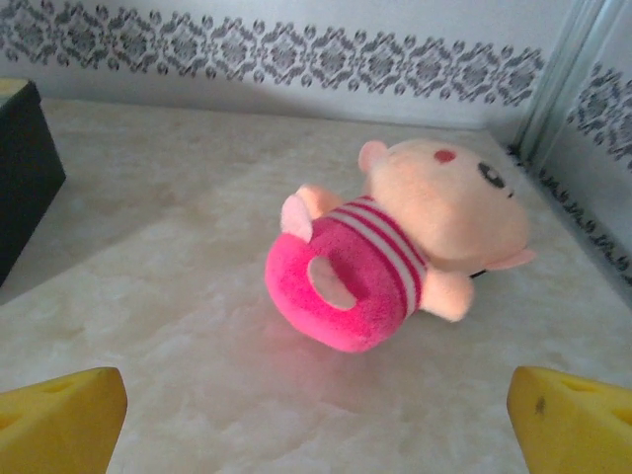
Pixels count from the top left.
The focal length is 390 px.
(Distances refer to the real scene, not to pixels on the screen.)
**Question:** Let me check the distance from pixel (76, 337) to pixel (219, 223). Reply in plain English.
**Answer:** Pixel (219, 223) lies at a distance from pixel (76, 337) of about 13.4 cm.

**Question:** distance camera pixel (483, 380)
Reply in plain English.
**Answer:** Pixel (483, 380) has a depth from the camera of 23.1 cm.

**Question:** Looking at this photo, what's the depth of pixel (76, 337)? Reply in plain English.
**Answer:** Along the camera's viewing axis, pixel (76, 337) is 22.9 cm out.

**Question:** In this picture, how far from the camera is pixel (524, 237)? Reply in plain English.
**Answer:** By my estimate, pixel (524, 237) is 24.5 cm from the camera.

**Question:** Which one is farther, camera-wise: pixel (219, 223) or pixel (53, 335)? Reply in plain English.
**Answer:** Checking pixel (219, 223) against pixel (53, 335), the farther from the camera turns out to be pixel (219, 223).

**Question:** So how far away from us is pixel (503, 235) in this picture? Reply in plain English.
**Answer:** The z-distance from the camera to pixel (503, 235) is 23.7 cm.

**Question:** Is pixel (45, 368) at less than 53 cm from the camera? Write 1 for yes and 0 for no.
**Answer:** 1

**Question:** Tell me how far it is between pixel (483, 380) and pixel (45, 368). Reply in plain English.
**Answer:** The estimated distance from pixel (45, 368) to pixel (483, 380) is 25.1 cm.

